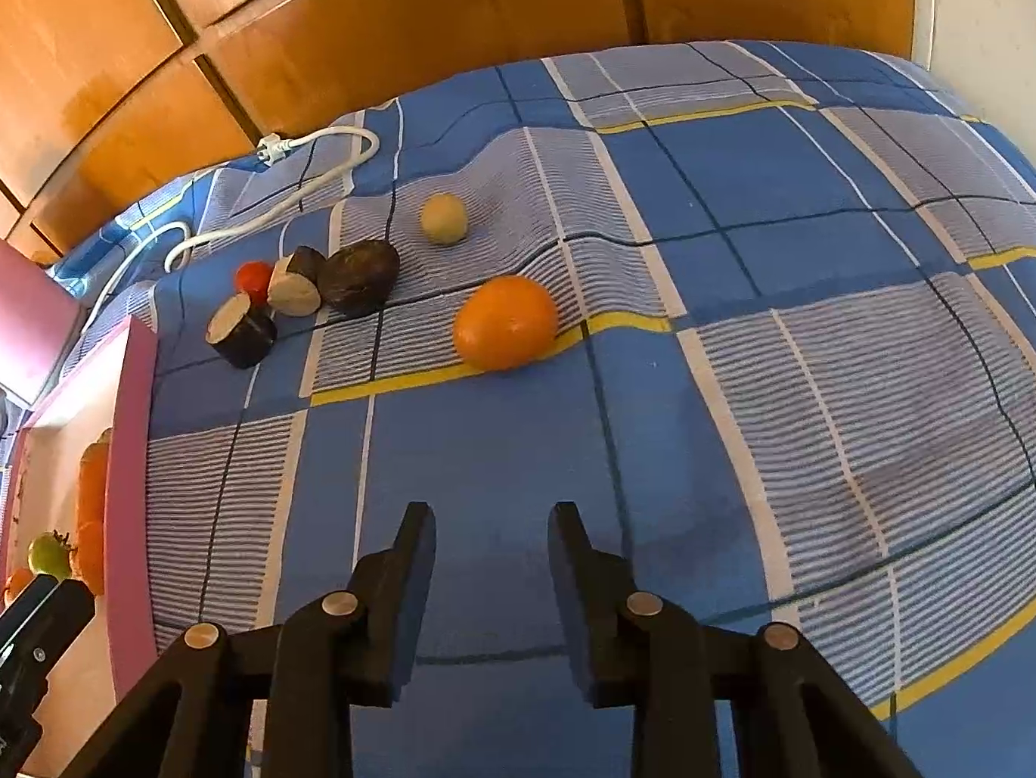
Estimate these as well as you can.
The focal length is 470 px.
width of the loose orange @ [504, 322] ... 4.0 cm
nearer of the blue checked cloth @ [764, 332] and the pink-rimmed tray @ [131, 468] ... the blue checked cloth
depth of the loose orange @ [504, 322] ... 16.1 cm
